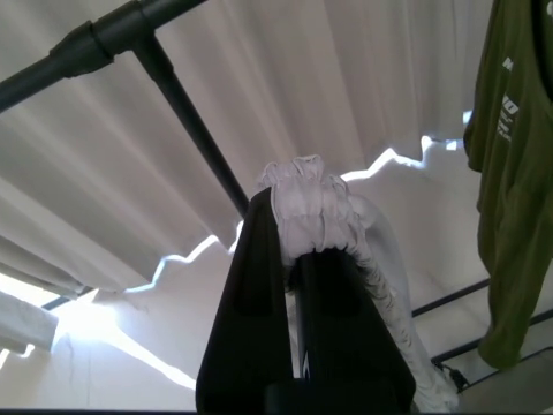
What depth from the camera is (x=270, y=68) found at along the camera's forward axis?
1.110 m

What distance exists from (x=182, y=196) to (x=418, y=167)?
902mm

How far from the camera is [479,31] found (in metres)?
1.221

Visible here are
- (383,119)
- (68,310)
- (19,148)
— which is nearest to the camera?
(19,148)

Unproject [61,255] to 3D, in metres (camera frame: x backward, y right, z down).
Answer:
(-1.363, -0.813, 0.181)

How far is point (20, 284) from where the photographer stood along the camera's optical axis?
1.412m

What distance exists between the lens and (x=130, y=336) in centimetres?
146.5

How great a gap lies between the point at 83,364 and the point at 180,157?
950 mm

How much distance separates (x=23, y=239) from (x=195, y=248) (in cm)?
64.0

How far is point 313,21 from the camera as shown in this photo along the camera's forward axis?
104.6 centimetres

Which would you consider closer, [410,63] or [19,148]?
[19,148]

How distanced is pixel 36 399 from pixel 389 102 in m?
1.778

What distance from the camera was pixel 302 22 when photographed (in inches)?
41.00

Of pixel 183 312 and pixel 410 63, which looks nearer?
pixel 410 63

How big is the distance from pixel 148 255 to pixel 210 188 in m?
0.427

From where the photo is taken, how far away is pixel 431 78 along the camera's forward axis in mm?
1301

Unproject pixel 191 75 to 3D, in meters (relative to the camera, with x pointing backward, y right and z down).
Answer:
(-1.055, -0.241, -0.376)

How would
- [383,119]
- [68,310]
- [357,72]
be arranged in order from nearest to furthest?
[357,72] → [383,119] → [68,310]

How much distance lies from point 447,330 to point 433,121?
0.754 meters

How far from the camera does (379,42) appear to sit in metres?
1.152

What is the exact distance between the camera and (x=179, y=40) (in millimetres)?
975

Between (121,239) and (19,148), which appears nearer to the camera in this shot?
(19,148)

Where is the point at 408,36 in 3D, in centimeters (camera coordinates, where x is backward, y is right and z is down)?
(-116.1, 39.6, -51.6)
